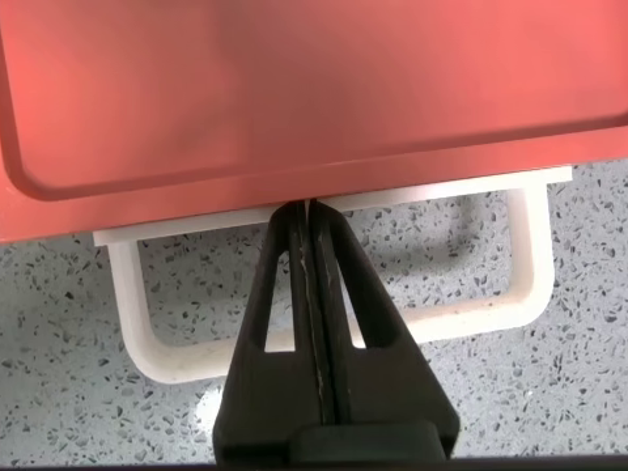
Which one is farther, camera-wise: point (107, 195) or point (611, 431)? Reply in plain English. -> Point (611, 431) lies farther out.
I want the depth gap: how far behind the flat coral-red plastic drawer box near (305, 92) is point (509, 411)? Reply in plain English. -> Roughly 9.7 centimetres farther from the camera.
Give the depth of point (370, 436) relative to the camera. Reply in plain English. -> Close to 6.2 centimetres.
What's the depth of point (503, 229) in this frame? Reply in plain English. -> Maybe 20.0 centimetres.
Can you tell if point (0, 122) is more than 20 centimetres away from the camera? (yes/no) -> no
